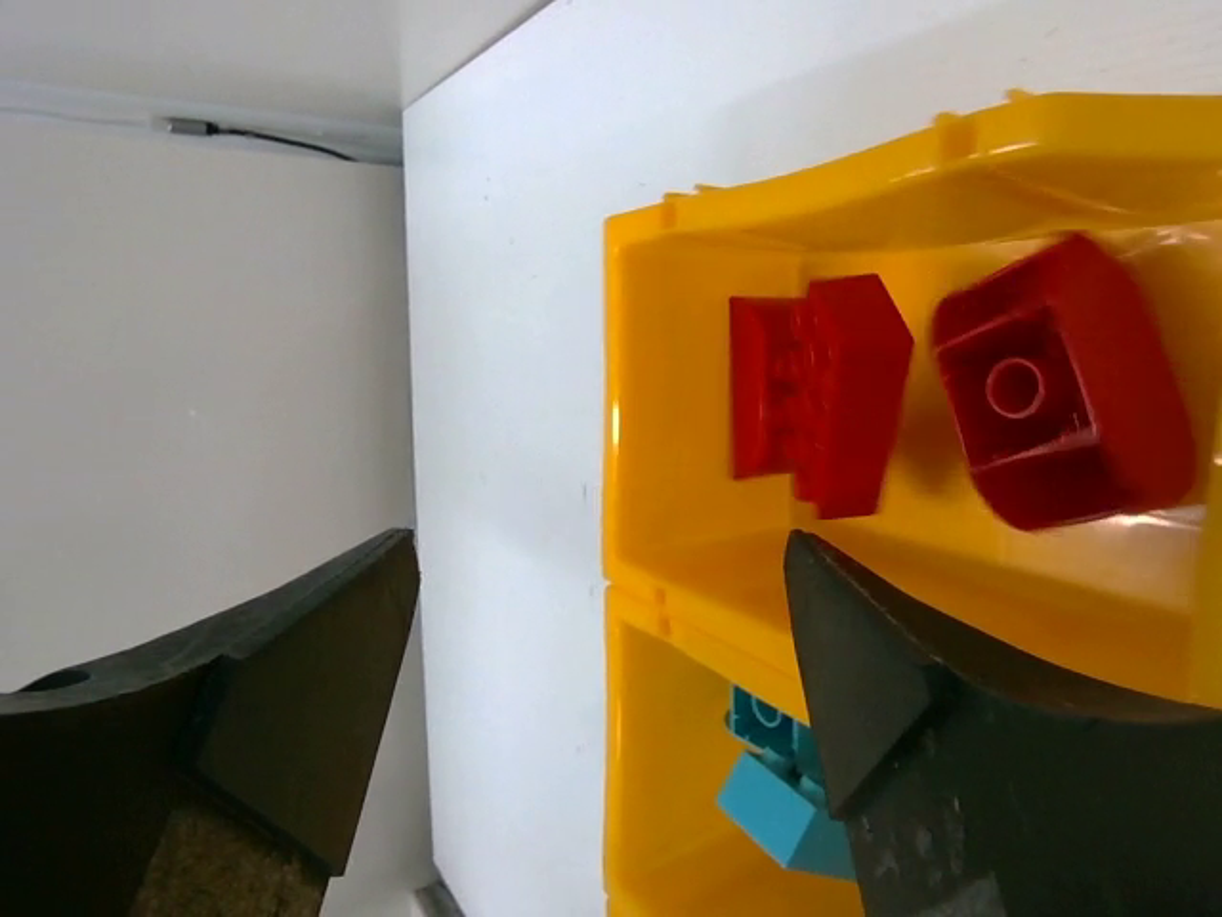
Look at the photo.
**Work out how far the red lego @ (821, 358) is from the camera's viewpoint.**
Roughly 217 mm.

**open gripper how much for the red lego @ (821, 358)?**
Roughly 52 mm.

